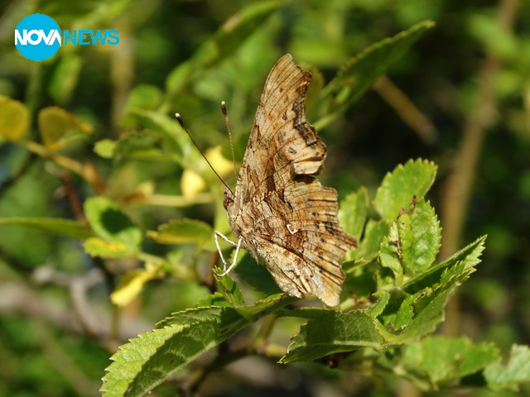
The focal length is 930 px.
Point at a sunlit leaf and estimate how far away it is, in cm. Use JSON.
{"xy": [182, 231], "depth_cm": 13.4}
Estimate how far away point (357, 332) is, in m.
0.116
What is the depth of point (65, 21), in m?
0.165
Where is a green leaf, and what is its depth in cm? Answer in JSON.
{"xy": [365, 71], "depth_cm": 14.0}
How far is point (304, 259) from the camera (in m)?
0.138
